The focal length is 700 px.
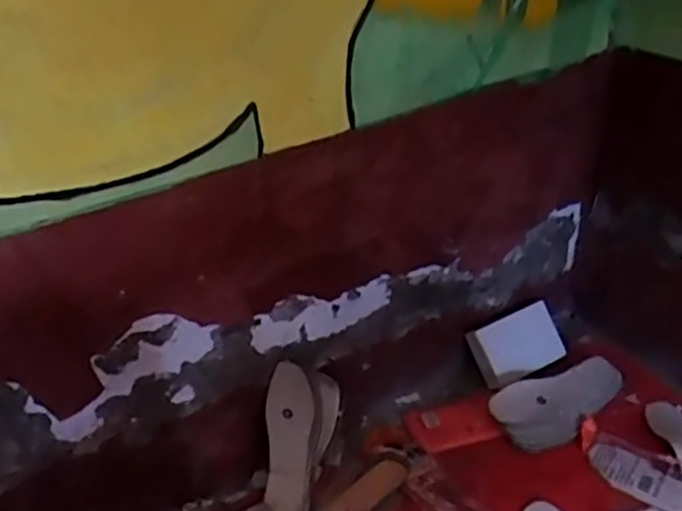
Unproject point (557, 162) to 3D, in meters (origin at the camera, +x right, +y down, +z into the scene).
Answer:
(0.361, -0.156, 1.173)

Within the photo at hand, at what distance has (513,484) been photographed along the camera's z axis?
1.032 meters

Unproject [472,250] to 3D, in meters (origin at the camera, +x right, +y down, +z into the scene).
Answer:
(0.224, -0.009, 1.198)

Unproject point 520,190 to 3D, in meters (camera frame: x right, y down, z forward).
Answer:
(0.300, -0.108, 1.172)

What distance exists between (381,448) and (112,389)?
41.6 cm

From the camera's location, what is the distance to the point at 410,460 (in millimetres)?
1046

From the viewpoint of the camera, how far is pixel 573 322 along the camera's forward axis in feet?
4.553

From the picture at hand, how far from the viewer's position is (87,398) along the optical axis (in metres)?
0.851

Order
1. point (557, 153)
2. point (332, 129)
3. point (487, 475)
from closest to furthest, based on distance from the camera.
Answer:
point (332, 129) < point (487, 475) < point (557, 153)

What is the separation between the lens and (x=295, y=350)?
100.7 centimetres

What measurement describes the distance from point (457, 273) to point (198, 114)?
1.757 feet

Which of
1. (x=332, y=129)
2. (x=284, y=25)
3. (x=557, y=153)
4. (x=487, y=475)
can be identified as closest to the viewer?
(x=284, y=25)

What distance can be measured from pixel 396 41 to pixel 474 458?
24.28 inches

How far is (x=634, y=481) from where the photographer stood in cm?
103.9

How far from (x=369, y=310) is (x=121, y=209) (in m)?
0.432

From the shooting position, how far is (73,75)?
70.4cm

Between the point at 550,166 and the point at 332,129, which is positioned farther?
the point at 550,166

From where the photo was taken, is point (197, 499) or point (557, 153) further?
point (557, 153)

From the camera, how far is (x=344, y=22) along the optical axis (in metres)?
0.784

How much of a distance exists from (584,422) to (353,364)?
385mm

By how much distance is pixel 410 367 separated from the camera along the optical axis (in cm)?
118.6

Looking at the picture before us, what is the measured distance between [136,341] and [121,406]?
9.5cm

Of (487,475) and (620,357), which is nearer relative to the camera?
(487,475)
